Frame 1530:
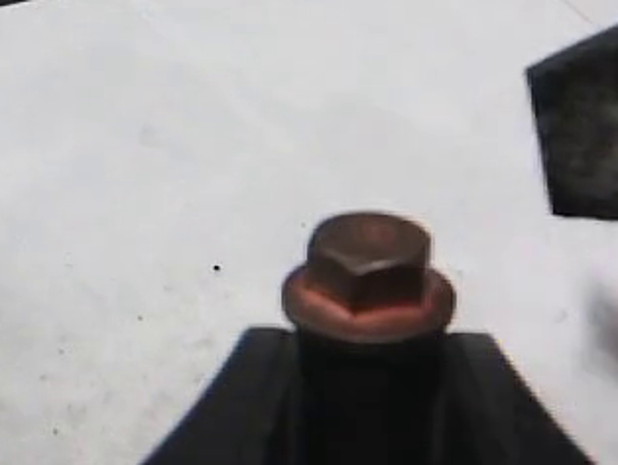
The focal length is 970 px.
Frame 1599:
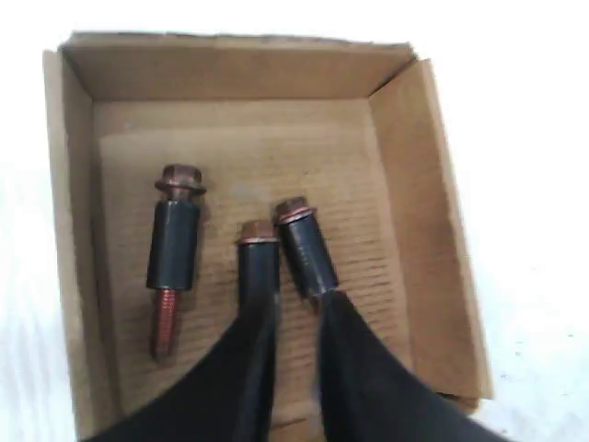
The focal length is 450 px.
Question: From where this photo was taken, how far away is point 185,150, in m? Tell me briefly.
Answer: Roughly 0.200 m from the viewpoint.

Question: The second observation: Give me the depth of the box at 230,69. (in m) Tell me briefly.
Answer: The camera is 0.186 m from the box at 230,69.

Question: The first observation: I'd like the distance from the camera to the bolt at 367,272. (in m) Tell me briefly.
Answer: Close to 0.107 m.

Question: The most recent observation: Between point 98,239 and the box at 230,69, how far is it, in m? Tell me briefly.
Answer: It comes to 0.086 m.

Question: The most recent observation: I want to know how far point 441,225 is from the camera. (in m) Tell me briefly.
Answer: The camera is 0.199 m from point 441,225.

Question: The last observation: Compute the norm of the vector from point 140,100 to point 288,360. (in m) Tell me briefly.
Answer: Close to 0.130 m.

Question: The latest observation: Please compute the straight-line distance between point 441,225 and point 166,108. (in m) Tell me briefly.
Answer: The distance is about 0.131 m.

